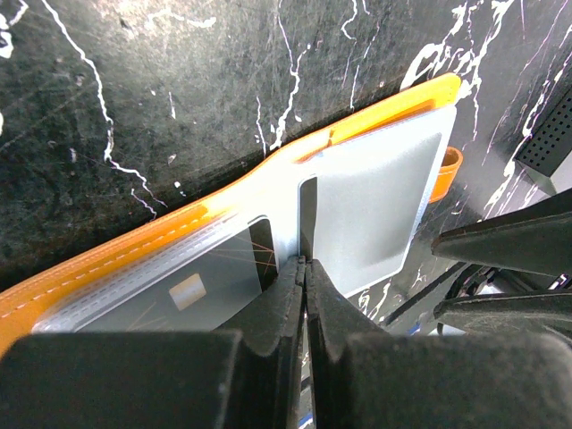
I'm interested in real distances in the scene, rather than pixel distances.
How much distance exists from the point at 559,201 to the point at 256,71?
13.7 centimetres

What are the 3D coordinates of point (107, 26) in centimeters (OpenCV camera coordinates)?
(-3.0, -3.2, 6.6)

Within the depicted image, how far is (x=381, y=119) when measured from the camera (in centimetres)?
12.1

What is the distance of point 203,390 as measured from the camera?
0.031 metres

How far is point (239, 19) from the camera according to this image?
0.080 m

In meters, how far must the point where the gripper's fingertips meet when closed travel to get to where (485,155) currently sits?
0.142

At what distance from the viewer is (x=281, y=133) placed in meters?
0.107

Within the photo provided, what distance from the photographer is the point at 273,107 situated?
99mm

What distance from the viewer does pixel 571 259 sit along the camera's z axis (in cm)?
16.6

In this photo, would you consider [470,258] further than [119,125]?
Yes

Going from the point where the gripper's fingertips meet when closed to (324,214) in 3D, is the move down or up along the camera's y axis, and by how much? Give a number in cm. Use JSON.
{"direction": "up", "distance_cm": 1.9}

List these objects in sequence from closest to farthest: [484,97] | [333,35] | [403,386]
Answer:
1. [403,386]
2. [333,35]
3. [484,97]

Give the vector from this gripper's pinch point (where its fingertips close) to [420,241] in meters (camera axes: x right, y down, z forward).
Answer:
(0.077, -0.002, 0.087)

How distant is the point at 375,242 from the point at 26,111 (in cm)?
12.5

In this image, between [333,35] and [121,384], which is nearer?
[121,384]

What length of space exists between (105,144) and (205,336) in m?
0.058

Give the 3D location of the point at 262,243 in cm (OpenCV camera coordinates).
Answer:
(-0.7, 0.8, 11.1)

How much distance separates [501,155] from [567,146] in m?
0.050

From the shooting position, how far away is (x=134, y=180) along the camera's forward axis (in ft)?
0.287

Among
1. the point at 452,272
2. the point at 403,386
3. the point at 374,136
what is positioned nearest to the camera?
the point at 403,386

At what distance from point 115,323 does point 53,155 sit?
0.041 metres

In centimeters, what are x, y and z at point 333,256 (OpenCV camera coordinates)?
(1.9, 1.6, 15.0)

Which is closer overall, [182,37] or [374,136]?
[182,37]

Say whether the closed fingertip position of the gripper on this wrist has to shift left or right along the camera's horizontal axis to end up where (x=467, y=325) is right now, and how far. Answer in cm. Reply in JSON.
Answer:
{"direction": "right", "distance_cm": 6.8}

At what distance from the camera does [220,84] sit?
0.086 m

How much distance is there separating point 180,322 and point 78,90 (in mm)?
64

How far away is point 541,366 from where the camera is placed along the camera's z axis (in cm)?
3.1
